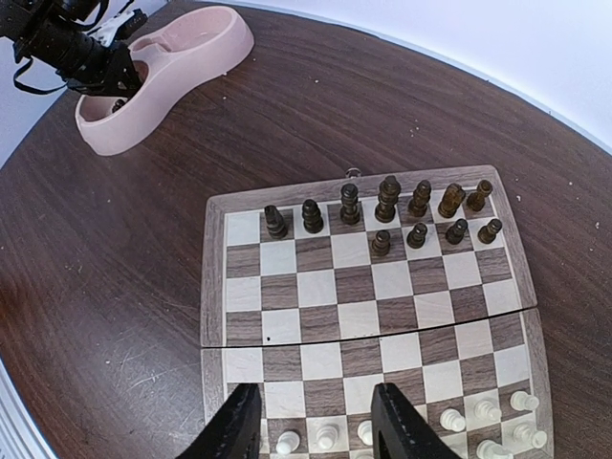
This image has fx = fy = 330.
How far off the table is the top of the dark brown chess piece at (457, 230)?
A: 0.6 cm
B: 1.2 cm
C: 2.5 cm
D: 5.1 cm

D

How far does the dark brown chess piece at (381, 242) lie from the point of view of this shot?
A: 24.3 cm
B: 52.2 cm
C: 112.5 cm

A

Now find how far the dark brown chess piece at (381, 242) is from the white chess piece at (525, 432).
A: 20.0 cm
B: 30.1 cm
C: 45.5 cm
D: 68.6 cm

A

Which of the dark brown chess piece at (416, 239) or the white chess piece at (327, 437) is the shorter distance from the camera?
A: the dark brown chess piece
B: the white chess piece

B

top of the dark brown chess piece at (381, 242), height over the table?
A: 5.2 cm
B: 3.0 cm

A

